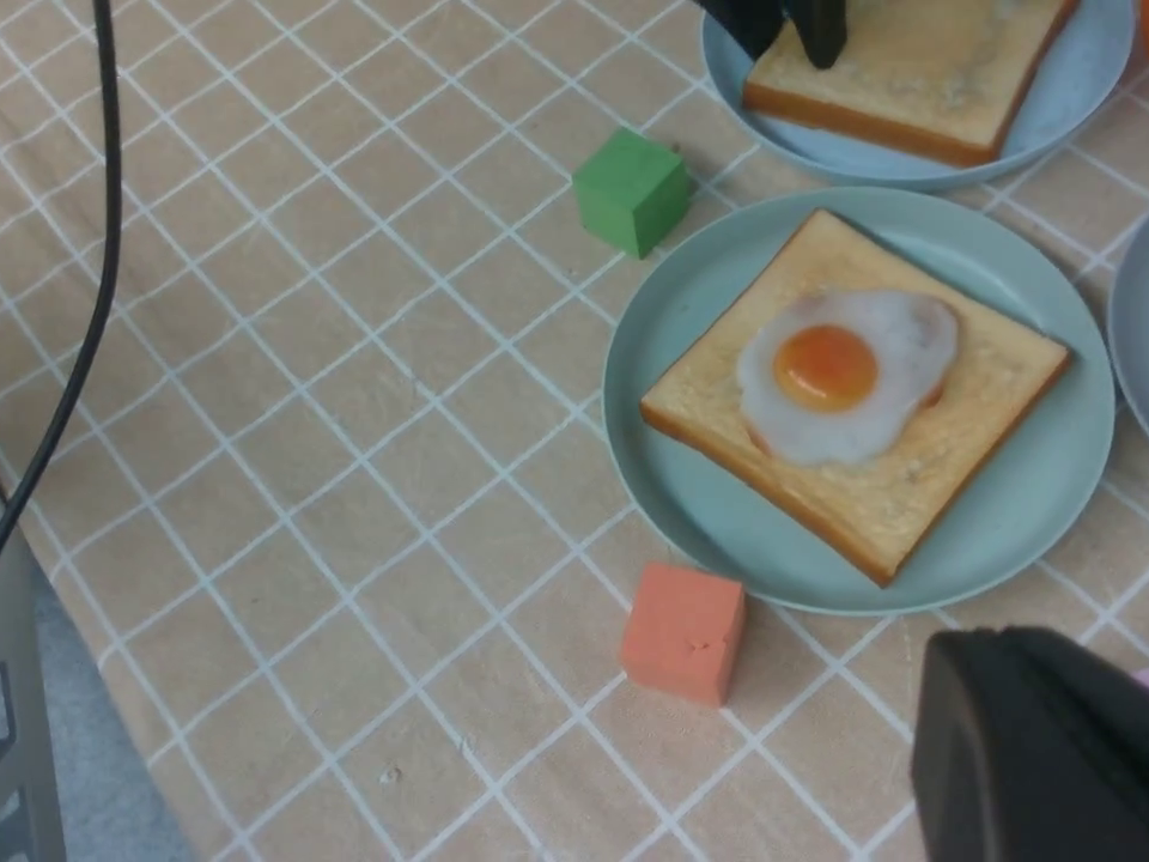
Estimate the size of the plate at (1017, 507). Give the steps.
Real size ≈ 18.6 cm
Edge pixels: (603, 401), (1113, 401)
Apparent size = 1113 − 603 = 510 px
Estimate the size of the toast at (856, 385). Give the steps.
Real size ≈ 11.4 cm
Edge pixels: (735, 301), (977, 469)
Apparent size = √((977 − 735)² + (469 − 301)²) = 295 px
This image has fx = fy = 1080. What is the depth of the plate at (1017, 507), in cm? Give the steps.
Distance from the camera = focal length × real size ÷ apparent size = 1080 × 18.6 ÷ 510 = 39.4 cm
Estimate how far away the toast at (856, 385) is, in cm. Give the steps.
Distance from the camera = focal length × real size ÷ apparent size = 1080 × 11.4 ÷ 295 = 41.7 cm
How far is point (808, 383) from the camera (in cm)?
40.9
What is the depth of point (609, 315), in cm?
47.0
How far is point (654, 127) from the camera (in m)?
0.515
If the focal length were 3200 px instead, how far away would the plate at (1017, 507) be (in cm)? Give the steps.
Distance from the camera = focal length × real size ÷ apparent size = 3200 × 18.6 ÷ 510 = 116.7 cm
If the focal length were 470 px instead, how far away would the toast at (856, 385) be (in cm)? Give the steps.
Distance from the camera = focal length × real size ÷ apparent size = 470 × 11.4 ÷ 295 = 18.2 cm
